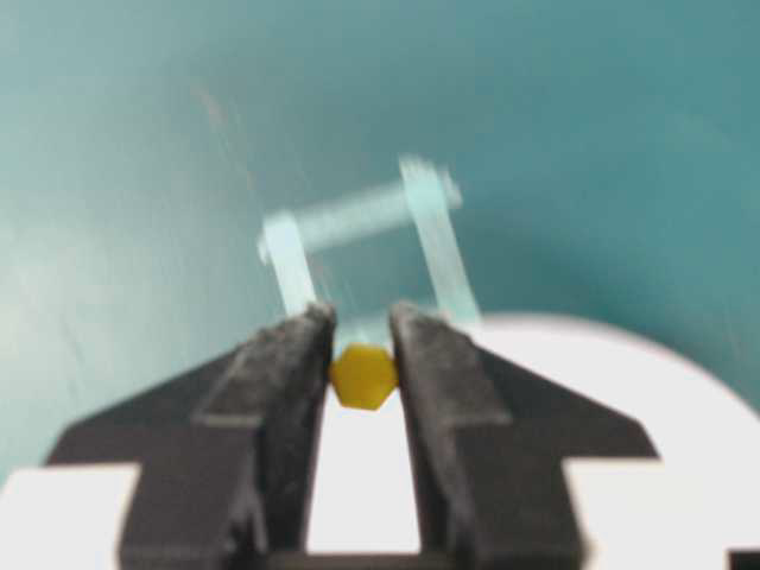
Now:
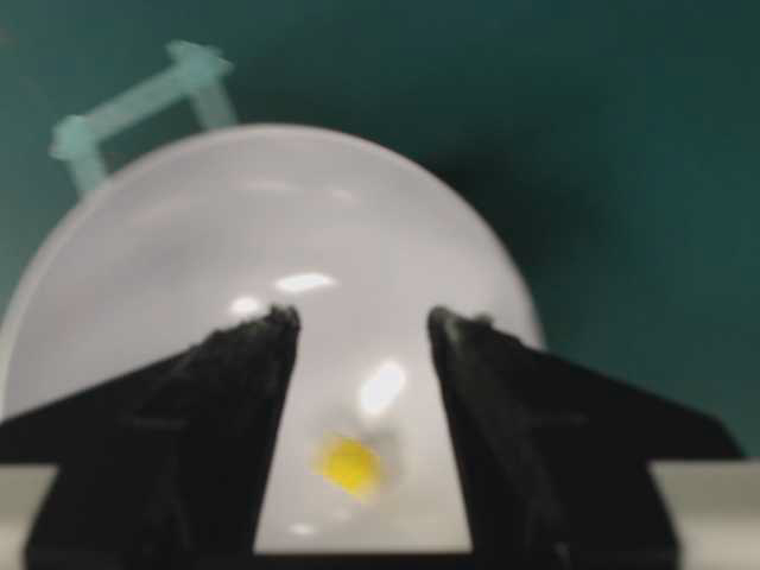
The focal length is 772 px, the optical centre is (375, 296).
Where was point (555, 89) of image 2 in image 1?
out of view
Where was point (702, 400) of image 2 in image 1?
out of view
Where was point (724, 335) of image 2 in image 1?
out of view
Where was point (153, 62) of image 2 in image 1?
[382, 174]
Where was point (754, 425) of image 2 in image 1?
out of view
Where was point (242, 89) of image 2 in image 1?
[470, 226]
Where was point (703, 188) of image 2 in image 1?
out of view
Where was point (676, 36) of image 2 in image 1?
out of view
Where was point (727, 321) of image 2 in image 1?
out of view
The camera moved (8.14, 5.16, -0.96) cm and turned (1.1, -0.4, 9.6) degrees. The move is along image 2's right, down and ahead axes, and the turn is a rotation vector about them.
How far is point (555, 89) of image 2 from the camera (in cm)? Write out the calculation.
Match in image 1: out of view, so can't triangulate
Depth by eye ≈ 26.7 cm
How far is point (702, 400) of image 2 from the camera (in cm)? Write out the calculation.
Match in image 1: out of view, so can't triangulate
Depth by eye ≈ 25.1 cm
